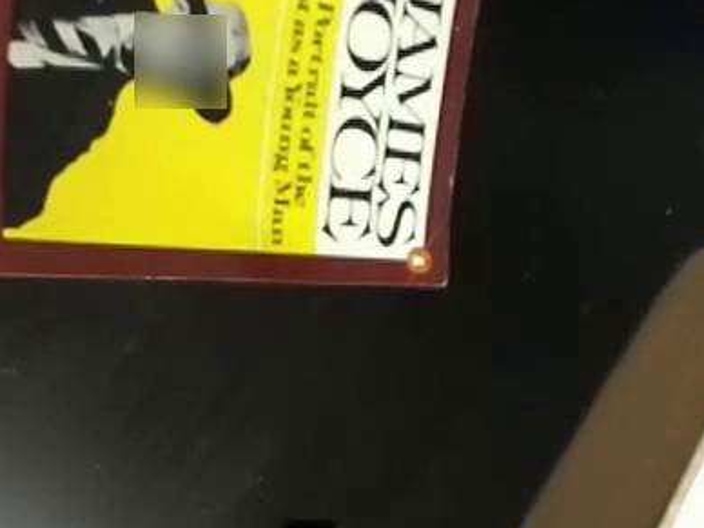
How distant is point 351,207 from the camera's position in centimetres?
39.4

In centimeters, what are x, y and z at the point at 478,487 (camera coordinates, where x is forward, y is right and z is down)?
(49.4, 4.8, 8.4)

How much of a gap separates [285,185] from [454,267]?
102 millimetres

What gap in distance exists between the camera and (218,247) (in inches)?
14.04

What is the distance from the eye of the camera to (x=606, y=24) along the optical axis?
0.503 metres

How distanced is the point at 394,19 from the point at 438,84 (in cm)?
3.0

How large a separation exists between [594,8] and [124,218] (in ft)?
0.763

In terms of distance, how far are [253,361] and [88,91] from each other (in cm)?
10.2

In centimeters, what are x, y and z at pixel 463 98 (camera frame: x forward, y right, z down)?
(42.6, 3.6, -5.1)

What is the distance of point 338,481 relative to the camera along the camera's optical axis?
0.429 metres

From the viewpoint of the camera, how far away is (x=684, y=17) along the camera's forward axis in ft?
1.796

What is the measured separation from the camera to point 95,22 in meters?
0.319

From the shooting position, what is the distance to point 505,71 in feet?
1.507

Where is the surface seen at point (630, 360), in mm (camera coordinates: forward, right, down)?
(173, 37, 13)

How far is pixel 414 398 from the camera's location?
0.452m

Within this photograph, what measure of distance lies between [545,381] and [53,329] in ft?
0.780

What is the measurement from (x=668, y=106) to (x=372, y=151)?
7.85 inches

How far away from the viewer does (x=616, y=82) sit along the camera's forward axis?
51.7cm
